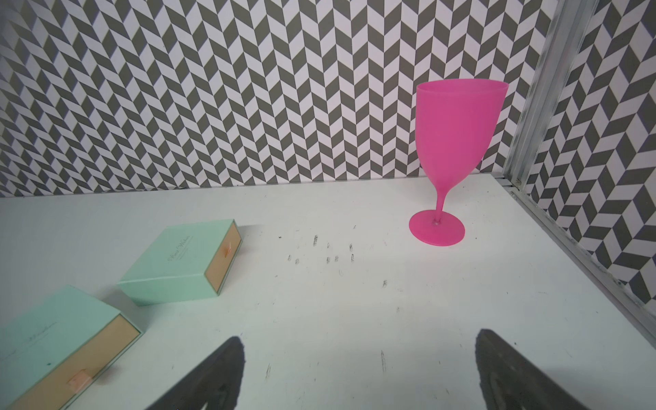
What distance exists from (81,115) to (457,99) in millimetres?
637

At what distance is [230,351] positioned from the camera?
0.269 feet

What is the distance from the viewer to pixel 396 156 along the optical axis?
1.554ft

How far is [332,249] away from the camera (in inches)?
12.15

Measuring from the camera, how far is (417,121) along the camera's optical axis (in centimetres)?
25.3

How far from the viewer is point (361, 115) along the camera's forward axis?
43.3 centimetres

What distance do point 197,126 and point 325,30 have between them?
289mm

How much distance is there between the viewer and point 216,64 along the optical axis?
39.2 cm

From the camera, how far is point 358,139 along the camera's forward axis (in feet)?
1.494

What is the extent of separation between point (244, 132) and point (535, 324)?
0.501 m

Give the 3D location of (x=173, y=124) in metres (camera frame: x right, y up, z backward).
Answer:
(-0.311, 0.154, -0.445)

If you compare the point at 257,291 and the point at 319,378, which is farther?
the point at 257,291

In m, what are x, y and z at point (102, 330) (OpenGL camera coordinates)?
(-0.206, -0.100, -0.204)

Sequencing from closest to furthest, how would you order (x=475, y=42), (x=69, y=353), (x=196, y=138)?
(x=69, y=353), (x=475, y=42), (x=196, y=138)

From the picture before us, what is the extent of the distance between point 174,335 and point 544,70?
619 mm

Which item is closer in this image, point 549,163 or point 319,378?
point 319,378

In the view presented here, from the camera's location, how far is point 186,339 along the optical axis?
0.732ft

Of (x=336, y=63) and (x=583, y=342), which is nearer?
(x=583, y=342)

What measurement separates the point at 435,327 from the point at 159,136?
1.830ft

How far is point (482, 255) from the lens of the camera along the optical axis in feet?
0.963

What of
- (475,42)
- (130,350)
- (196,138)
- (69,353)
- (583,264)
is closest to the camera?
(69,353)

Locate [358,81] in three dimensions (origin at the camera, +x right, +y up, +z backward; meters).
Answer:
(0.045, 0.210, -0.405)

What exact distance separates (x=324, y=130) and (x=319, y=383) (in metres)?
0.379
